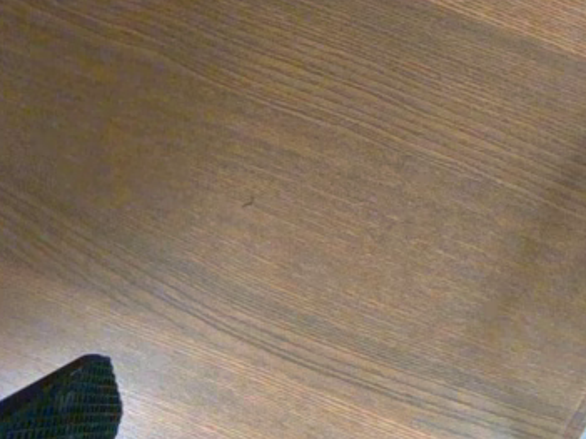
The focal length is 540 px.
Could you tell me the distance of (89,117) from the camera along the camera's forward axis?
0.41 meters

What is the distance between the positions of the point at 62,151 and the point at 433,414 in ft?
1.06

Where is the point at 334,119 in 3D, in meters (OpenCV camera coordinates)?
(0.030, -0.070, 0.377)

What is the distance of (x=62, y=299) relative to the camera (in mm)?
424

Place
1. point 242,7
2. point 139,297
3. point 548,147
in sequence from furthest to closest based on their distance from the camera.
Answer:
point 139,297
point 242,7
point 548,147

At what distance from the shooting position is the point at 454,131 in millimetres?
361

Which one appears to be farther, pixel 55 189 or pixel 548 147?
pixel 55 189

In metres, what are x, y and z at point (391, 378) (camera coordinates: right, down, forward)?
(0.070, 0.110, 0.378)

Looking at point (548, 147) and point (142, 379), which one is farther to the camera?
point (142, 379)

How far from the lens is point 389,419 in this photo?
38.0cm

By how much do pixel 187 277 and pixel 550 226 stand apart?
0.842ft

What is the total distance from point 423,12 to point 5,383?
401 mm

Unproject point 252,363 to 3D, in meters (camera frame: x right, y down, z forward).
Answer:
(-0.026, 0.101, 0.397)

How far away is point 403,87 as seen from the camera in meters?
0.37

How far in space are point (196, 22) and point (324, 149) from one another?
0.13m

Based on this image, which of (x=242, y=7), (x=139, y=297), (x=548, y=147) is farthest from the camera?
(x=139, y=297)

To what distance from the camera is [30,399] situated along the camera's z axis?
8.2cm

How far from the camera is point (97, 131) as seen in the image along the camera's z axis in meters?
0.41

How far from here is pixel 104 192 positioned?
41.4 centimetres

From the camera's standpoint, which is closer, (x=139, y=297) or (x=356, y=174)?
(x=356, y=174)

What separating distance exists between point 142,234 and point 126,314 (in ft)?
0.19

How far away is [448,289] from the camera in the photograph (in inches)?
14.44

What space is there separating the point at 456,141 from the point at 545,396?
187 millimetres
